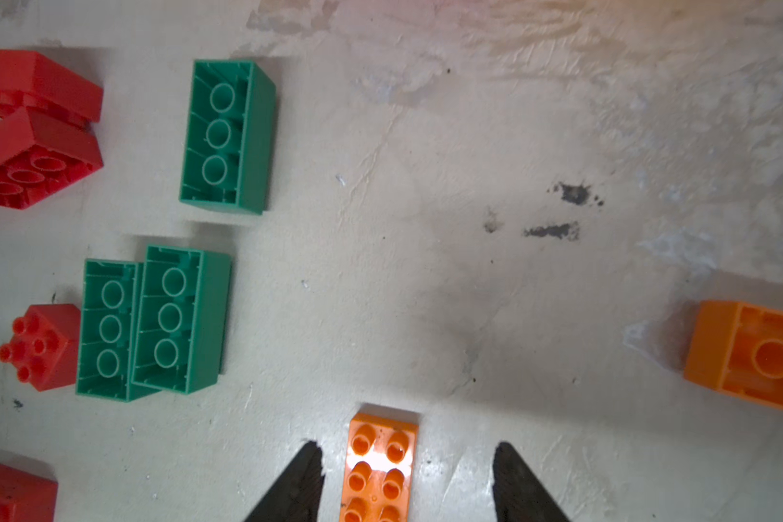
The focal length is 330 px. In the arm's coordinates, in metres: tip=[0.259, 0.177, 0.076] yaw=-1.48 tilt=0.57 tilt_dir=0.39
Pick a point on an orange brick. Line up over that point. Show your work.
Orange brick: pixel (382, 439)
Spot straight below the gripper: (428, 406)
Error right in the image ≈ -0.020 m
Error up in the image ≈ -0.012 m
Image right, in the arm's axes = (cos(yaw), sin(yaw)) = (cos(-1.48), sin(-1.48)) = (0.091, -0.996)
Image up, in the arm's axes = (-sin(yaw), cos(yaw)) = (0.996, 0.091)
Move = error right × image right + error up × image up = -0.020 × (0.091, -0.996) + (-0.012) × (0.996, 0.091) = (-0.014, 0.019) m
Target = tip + move = (0.259, 0.177) + (-0.014, 0.019) = (0.245, 0.196) m
Distance to move = √((-0.014)² + 0.019²) = 0.024 m
Already lined up (within 0.02 m)? 0.024 ≥ 0.02, so no
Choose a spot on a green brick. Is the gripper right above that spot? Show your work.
Green brick: pixel (231, 133)
Spot straight below the gripper: (428, 406)
Error right in the image ≈ -0.087 m
Error up in the image ≈ 0.120 m
Image right, in the arm's axes = (cos(yaw), sin(yaw)) = (cos(-1.48), sin(-1.48)) = (0.091, -0.996)
Image up, in the arm's axes = (-sin(yaw), cos(yaw)) = (0.996, 0.091)
Move = error right × image right + error up × image up = -0.087 × (0.091, -0.996) + 0.120 × (0.996, 0.091) = (0.112, 0.098) m
Target = tip + move = (0.259, 0.177) + (0.112, 0.098) = (0.371, 0.275) m
Distance to move = √(0.112² + 0.098²) = 0.149 m
Lined up (within 0.02 m)? 0.149 ≥ 0.02, so no
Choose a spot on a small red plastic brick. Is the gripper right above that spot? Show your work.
Small red plastic brick: pixel (43, 349)
Spot straight below the gripper: (428, 406)
Error right in the image ≈ -0.200 m
Error up in the image ≈ 0.024 m
Image right, in the arm's axes = (cos(yaw), sin(yaw)) = (cos(-1.48), sin(-1.48)) = (0.091, -0.996)
Image up, in the arm's axes = (-sin(yaw), cos(yaw)) = (0.996, 0.091)
Move = error right × image right + error up × image up = -0.200 × (0.091, -0.996) + 0.024 × (0.996, 0.091) = (0.006, 0.201) m
Target = tip + move = (0.259, 0.177) + (0.006, 0.201) = (0.265, 0.378) m
Distance to move = √(0.006² + 0.201²) = 0.201 m
Lined up (within 0.02 m)? 0.201 ≥ 0.02, so no
